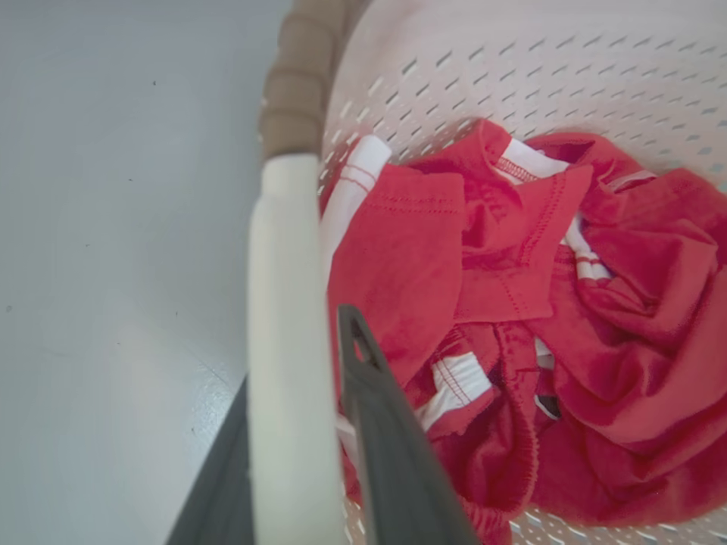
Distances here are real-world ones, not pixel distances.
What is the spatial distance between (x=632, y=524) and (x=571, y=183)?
6.36 inches

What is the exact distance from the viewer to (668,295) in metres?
0.172

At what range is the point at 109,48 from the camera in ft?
0.523

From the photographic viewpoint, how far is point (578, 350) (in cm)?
17.7

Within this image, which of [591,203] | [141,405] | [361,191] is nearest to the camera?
[361,191]

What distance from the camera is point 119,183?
16.2 centimetres

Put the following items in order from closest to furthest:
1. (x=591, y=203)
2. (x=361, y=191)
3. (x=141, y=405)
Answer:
(x=361, y=191)
(x=141, y=405)
(x=591, y=203)

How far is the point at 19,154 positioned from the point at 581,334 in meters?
0.266

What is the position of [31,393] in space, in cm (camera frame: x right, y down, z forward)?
(-14.8, 5.4, 14.6)

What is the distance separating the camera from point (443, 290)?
0.148 m

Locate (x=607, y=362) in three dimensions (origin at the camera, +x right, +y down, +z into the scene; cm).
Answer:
(11.0, 4.1, 17.6)

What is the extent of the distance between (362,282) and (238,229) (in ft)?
0.263

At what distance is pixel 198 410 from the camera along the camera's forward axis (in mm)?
172

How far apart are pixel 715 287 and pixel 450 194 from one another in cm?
13.4

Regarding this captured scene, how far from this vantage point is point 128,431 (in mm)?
161

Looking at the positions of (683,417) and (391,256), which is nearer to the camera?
(391,256)

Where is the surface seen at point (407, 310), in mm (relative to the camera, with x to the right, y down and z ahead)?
(16, 14, 141)

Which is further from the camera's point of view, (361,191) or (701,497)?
(701,497)

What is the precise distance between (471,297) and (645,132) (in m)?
0.133

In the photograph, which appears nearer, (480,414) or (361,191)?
(361,191)

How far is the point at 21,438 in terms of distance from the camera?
0.144 metres

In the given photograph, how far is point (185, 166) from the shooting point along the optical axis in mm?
173

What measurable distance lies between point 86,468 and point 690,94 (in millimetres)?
331
